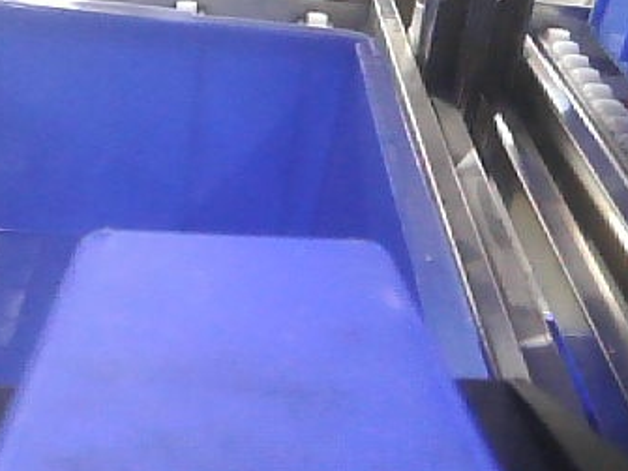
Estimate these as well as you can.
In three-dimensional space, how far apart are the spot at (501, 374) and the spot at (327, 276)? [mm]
501
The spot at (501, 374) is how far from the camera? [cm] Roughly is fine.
59
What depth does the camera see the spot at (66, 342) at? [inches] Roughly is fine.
4
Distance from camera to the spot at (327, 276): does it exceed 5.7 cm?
Yes.
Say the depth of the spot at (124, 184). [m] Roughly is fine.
0.62
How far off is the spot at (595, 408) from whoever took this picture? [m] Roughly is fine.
0.61
